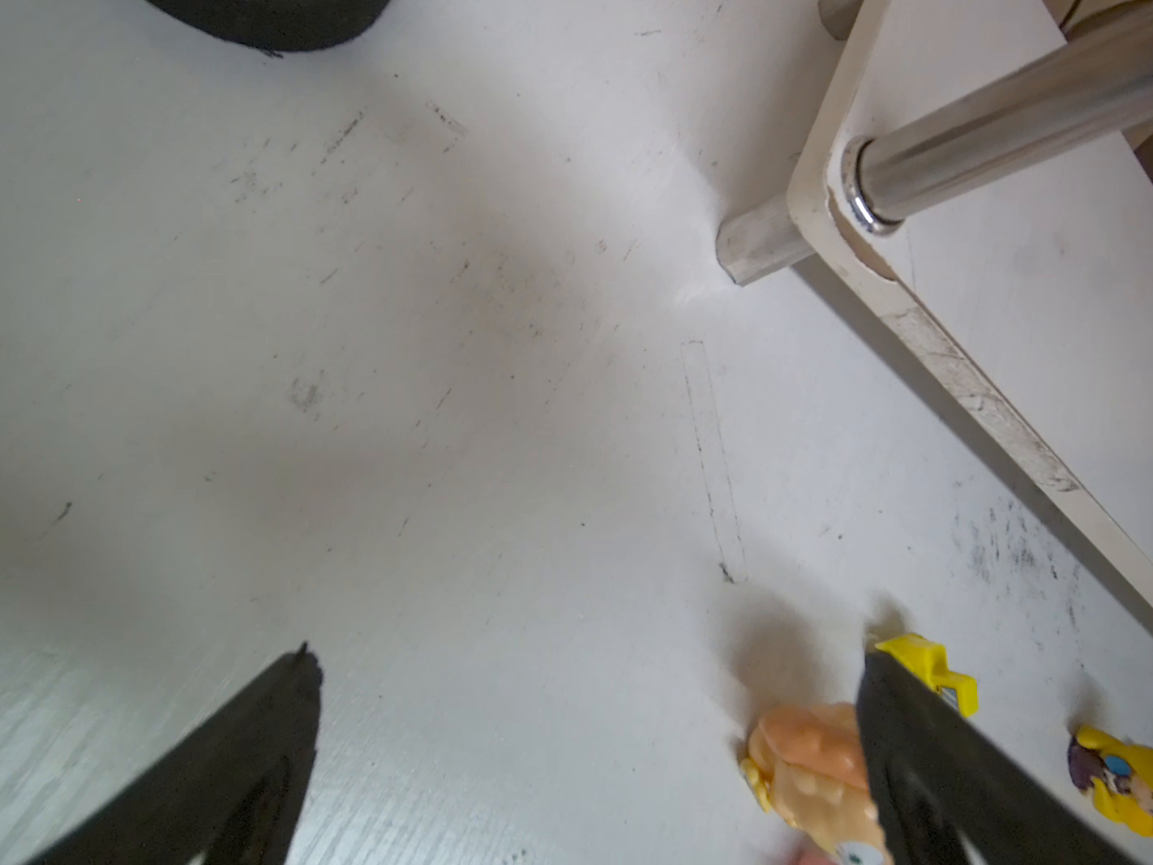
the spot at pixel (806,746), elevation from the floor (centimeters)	3.3
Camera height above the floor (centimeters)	16.8
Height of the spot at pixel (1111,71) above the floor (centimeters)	12.6
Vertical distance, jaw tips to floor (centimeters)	7.7
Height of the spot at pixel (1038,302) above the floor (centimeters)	6.5
